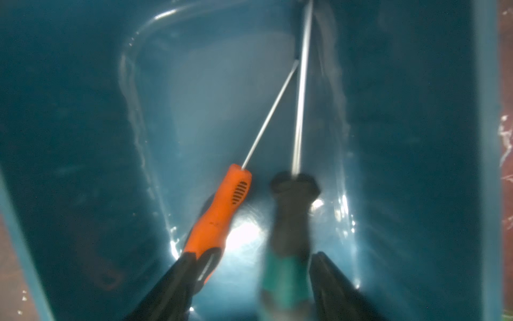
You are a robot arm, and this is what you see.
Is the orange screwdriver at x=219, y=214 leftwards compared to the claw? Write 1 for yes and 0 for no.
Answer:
1
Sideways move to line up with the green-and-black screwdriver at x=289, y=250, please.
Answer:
right: 1.9 cm
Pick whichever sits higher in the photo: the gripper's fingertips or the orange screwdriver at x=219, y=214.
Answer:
the orange screwdriver at x=219, y=214
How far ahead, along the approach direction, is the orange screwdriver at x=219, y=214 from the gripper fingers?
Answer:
1.5 cm
